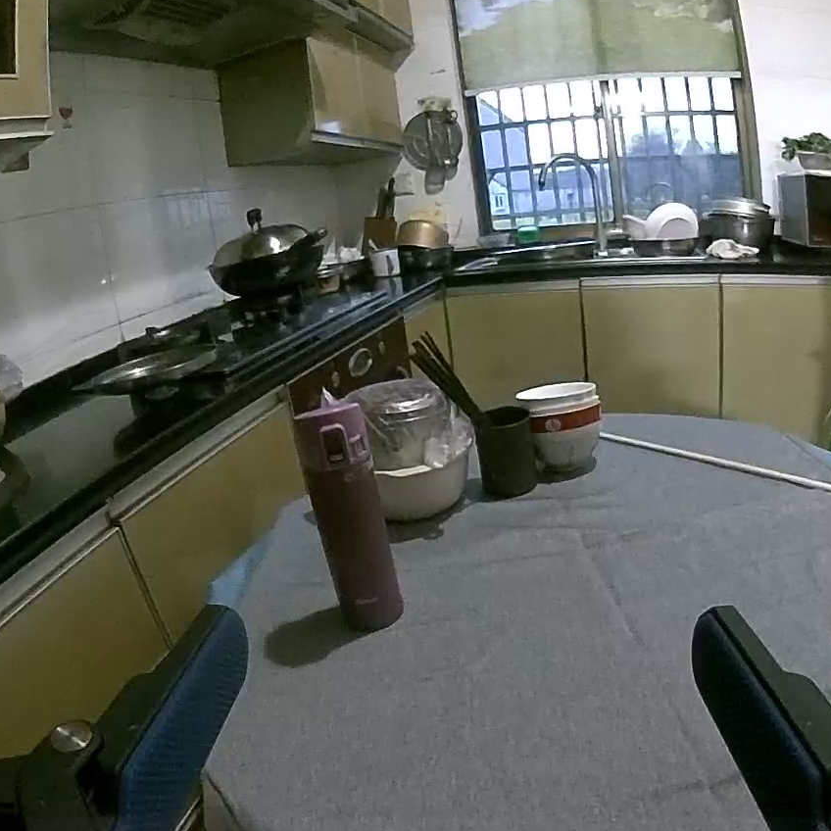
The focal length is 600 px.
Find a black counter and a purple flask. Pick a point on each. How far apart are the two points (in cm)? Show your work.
Black counter: at (75, 452), depth ≈ 68.9 cm
Purple flask: at (350, 515), depth ≈ 53.1 cm
Gap across the image ≈ 42.5 cm
Depth gap = 68.9 - 53.1 = 15.8 cm
Straight-line distance = sqrt(gap across the image^2 + depth gap^2) = sqrt(42.5^2 + 15.8^2) = 45.3 cm
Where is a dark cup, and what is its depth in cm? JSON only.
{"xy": [507, 452], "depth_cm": 79.1}
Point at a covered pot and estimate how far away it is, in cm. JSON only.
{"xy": [418, 447], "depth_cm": 73.1}
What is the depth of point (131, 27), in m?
0.98
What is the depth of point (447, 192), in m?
2.29
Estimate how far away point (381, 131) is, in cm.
201.0
